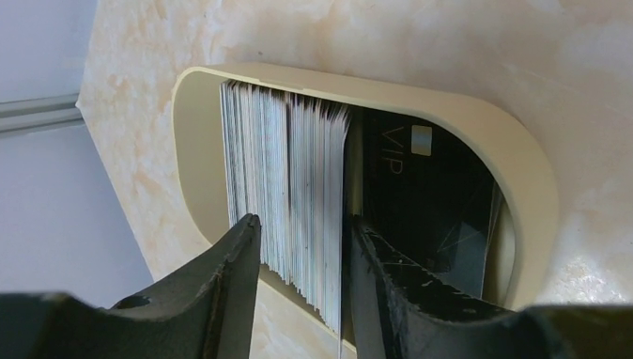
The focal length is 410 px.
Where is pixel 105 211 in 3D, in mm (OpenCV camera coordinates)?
(-261, 40, 491)

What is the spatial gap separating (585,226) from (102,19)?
399mm

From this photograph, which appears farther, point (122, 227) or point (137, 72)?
point (122, 227)

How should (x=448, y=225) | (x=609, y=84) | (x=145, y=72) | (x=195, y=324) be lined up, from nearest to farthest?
1. (x=195, y=324)
2. (x=609, y=84)
3. (x=448, y=225)
4. (x=145, y=72)

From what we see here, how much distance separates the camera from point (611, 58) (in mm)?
115

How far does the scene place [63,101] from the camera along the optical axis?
485 millimetres

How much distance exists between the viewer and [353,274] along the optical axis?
0.13m

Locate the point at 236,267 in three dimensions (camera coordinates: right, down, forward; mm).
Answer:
(-19, 21, 96)

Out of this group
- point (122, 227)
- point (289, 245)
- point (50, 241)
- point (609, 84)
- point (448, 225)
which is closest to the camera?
point (609, 84)

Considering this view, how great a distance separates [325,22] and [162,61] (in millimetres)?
172

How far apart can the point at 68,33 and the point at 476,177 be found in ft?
1.37

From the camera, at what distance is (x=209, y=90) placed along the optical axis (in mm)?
210

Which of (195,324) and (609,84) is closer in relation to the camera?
(195,324)

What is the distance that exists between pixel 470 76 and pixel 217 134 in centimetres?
13.8

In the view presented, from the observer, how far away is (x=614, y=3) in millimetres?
112

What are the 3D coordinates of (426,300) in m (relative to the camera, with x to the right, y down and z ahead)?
(0.020, 0.022, 0.075)

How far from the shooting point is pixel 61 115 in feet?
1.62

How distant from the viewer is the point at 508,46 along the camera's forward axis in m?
0.13

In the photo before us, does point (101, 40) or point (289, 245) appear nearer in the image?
point (289, 245)

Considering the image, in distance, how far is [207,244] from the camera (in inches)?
13.06

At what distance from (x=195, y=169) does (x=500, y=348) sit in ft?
0.68

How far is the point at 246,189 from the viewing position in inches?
7.62

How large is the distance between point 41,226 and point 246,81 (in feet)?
1.33
